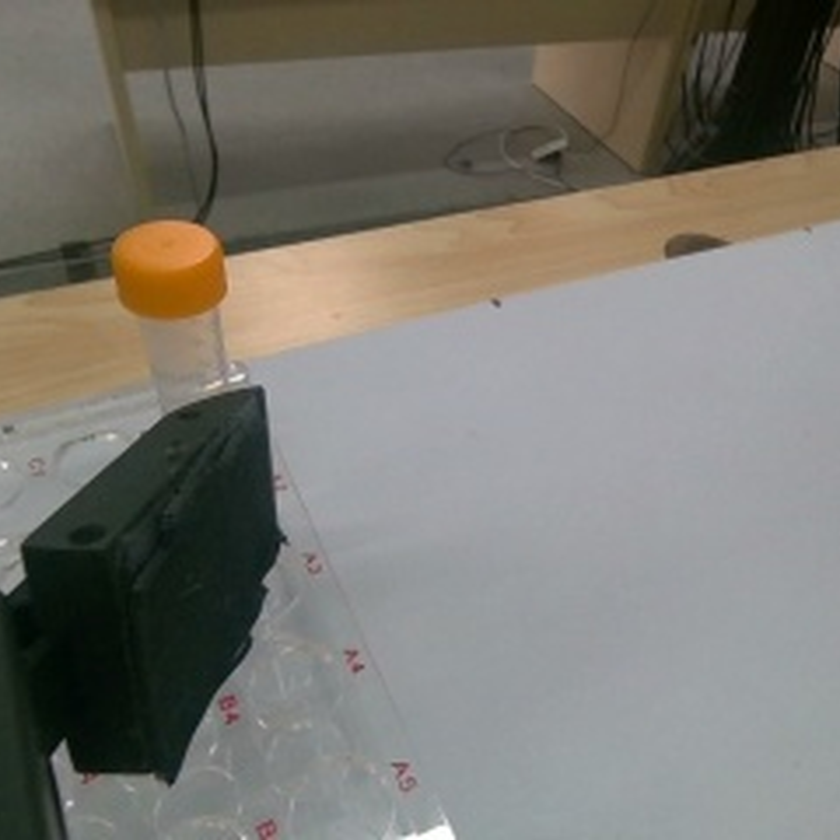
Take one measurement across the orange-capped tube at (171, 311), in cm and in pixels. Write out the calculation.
Actual span ≈ 1.8 cm
Endpoints: (141, 323), (226, 290)
Apparent span = √((226 - 141)² + (323 - 290)²) = 91 px
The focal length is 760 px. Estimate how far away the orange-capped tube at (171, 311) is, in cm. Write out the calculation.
Distance = focal length × actual span / apparent span = 760 × 1.8 / 91 = 15.0 cm
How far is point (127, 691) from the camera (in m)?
0.066
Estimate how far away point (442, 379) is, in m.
0.308
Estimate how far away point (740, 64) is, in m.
1.379
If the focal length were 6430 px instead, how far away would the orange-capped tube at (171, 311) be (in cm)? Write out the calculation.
Distance = focal length × actual span / apparent span = 6430 × 1.8 / 91 = 127.2 cm
